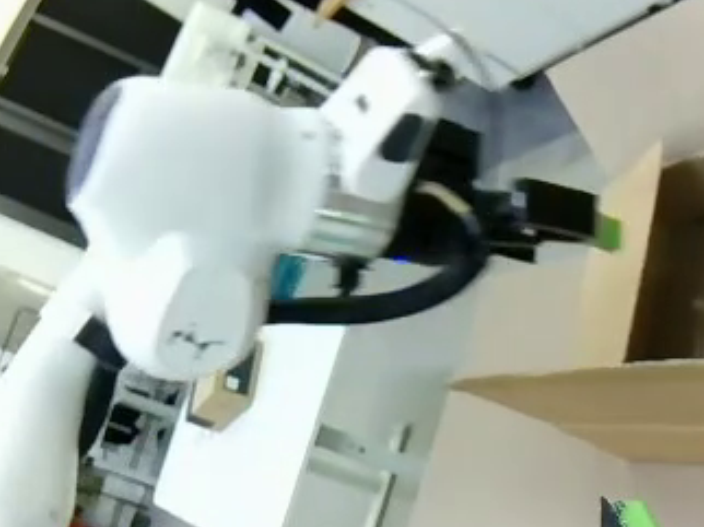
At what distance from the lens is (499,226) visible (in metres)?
0.473

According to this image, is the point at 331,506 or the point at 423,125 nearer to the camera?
the point at 423,125

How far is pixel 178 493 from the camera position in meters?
2.226

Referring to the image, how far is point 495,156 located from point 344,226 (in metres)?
2.708

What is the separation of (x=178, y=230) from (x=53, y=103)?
602.6 cm

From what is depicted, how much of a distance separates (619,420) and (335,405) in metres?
2.838

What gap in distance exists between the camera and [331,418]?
11.006 feet

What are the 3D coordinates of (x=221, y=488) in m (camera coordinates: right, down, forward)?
(-0.322, 0.551, 1.892)

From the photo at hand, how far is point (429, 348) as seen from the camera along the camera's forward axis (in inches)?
113.81

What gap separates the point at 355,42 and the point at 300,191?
508.7cm

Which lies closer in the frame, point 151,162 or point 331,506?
point 151,162

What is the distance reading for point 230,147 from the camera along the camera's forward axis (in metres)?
0.413

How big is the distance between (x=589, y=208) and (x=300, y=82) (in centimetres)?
488.8

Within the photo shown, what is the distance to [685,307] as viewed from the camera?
29.10 inches

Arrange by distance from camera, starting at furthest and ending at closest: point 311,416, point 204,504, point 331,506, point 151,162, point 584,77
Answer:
point 331,506 > point 204,504 > point 311,416 > point 584,77 > point 151,162

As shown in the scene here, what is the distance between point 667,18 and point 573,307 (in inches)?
15.68

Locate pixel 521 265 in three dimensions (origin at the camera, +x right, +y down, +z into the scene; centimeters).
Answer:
(22.4, 0.1, 104.1)

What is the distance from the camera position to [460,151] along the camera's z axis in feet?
1.566

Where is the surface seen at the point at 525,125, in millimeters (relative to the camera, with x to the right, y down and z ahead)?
(654, -528, 2949)

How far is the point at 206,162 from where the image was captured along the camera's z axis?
1.349 feet

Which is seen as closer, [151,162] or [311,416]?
[151,162]

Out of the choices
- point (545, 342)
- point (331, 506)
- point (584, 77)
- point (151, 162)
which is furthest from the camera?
point (331, 506)

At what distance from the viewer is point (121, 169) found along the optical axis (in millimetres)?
400
